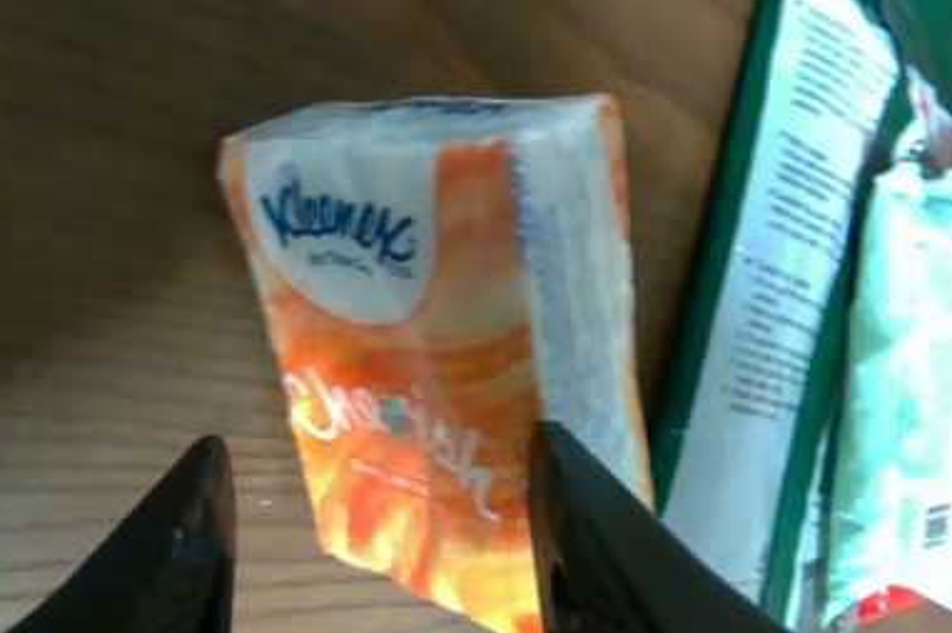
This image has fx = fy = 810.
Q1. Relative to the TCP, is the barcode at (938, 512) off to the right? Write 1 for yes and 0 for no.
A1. 1

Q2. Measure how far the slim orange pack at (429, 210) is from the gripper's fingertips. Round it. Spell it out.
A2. four centimetres

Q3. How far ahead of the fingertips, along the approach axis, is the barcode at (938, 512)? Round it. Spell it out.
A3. ten centimetres

